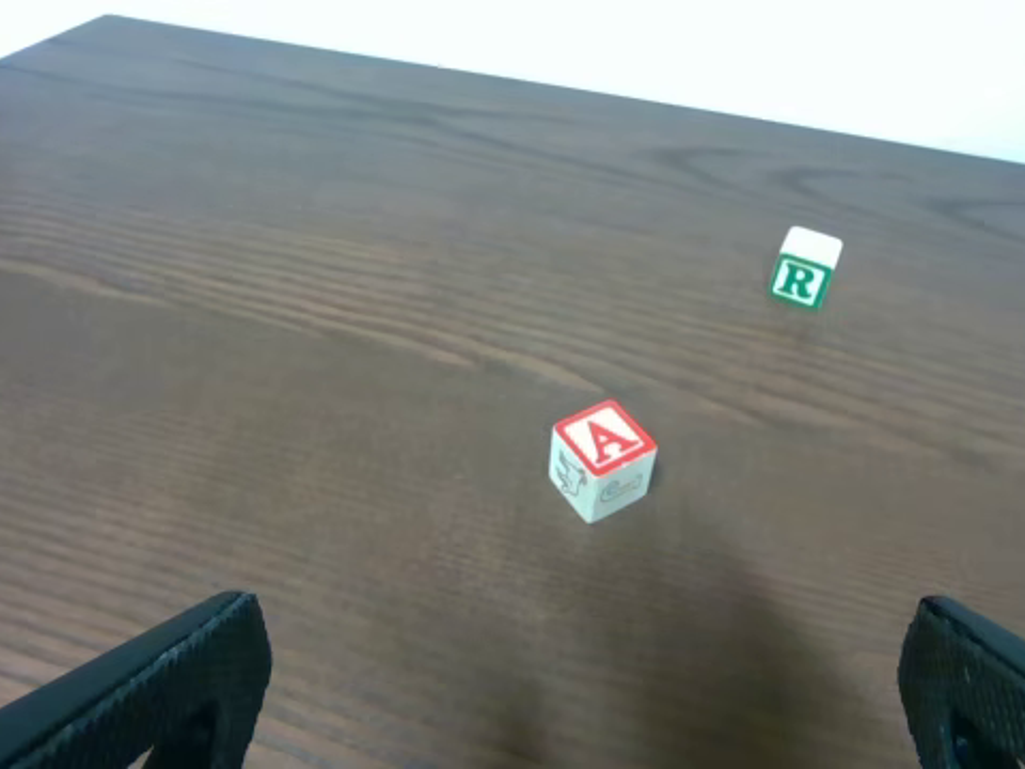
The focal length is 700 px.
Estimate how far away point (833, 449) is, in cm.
31.2
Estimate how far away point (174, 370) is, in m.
0.313
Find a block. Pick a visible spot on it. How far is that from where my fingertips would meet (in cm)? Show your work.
Where the fingertips would meet: at (573, 631), depth ≈ 9.5 cm
Block: at (605, 447), depth ≈ 26.2 cm
Forward = object depth - fingertip depth = 26.2 - 9.5 = 16.7 cm
Right of the fingertips ≈ 1.0 cm
Down from the fingertips ≈ -1.0 cm
Distance = √(forward² + right² + down²) = √(16.7² + 1.0² + (-1.0)²) = 16.8 cm
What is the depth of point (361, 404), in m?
0.308
